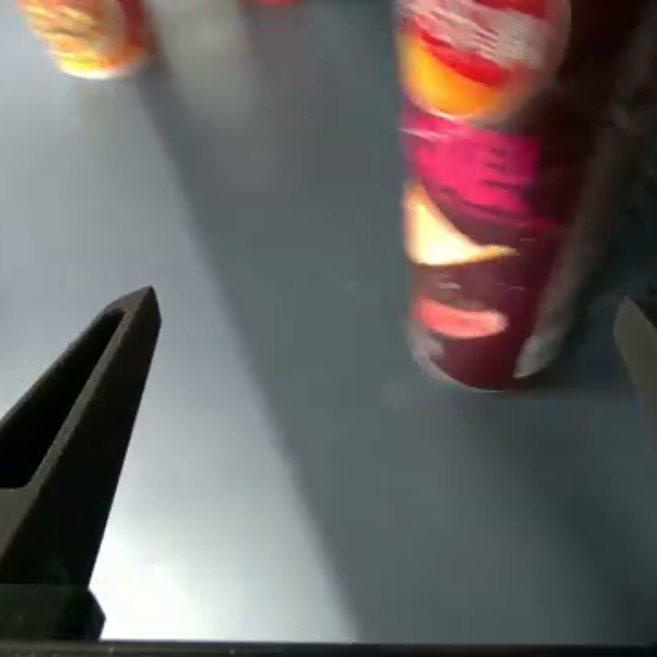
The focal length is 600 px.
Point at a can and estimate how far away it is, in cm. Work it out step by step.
Position in the image: (93, 33)
Edge pixels: (42, 39), (152, 39)
Apparent size = 152 − 42 = 110 px
Real size ≈ 6.3 cm
Distance from the camera = focal length × real size / apparent size = 600 × 6.3 / 110 = 34.4 cm
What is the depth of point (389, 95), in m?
0.37
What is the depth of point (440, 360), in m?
0.25
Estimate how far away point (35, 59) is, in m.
0.43
